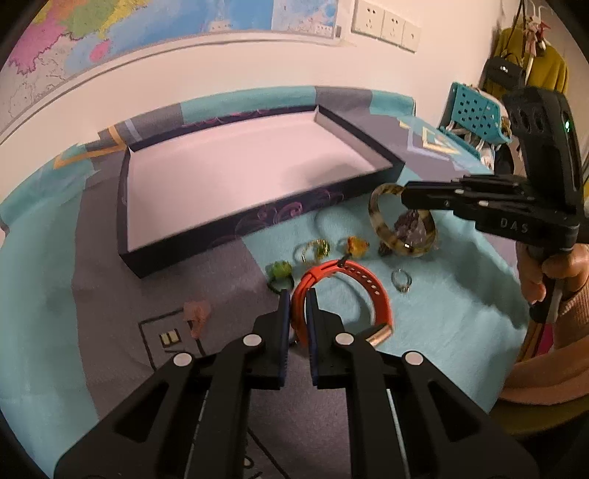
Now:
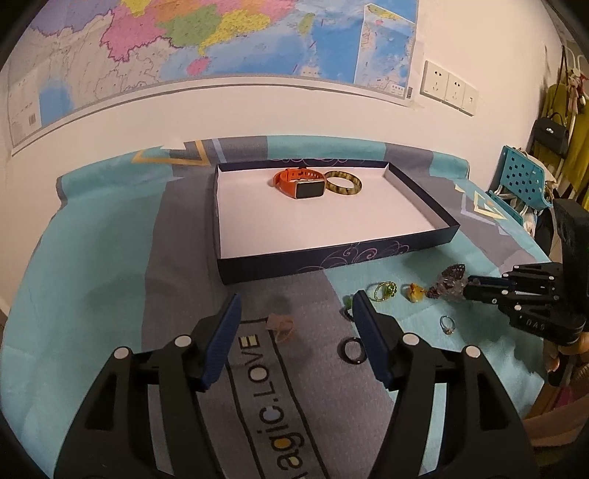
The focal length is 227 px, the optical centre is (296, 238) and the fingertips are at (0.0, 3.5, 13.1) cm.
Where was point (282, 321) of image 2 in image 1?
[196, 309]
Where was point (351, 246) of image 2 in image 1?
[268, 204]
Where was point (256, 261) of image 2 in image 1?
[164, 245]
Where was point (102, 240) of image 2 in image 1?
[37, 258]
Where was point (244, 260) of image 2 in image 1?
[150, 248]
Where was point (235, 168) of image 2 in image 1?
[147, 144]
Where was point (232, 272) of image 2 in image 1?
[142, 264]
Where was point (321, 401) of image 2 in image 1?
[255, 395]
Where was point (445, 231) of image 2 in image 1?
[389, 172]
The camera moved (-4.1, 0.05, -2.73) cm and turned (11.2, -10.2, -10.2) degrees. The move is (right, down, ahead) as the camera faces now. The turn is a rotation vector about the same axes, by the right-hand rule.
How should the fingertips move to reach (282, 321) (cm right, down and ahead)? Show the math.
Match in image 1: (196, 309)
Lens distortion: too large to triangulate
Estimated depth ≈ 16.8 cm
Right of the camera ≈ -1.1 cm
Down from the camera ≈ 6.5 cm
Offset = (right, down, depth) − fingertips = (-1.1, 6.5, 16.8) − (0.0, 3.5, 13.1) = (-1.1, 3.0, 3.7) cm
Would closing now pinch that exact spot? no
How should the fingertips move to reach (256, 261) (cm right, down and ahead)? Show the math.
Match in image 1: (164, 245)
Lens distortion: too large to triangulate
Estimated depth ≈ 17.9 cm
Right of the camera = (x − centre x) × depth ÷ focal length = (256 − 296) × 17.9 ÷ 227 = -3.2 cm
Down from the camera = (y − centre y) × depth ÷ focal length = (261 − 238) × 17.9 ÷ 227 = 1.8 cm
Offset = (right, down, depth) − fingertips = (-3.2, 1.8, 17.9) − (0.0, 3.5, 13.1) = (-3.2, -1.7, 4.8) cm
Would closing now pinch that exact spot? no
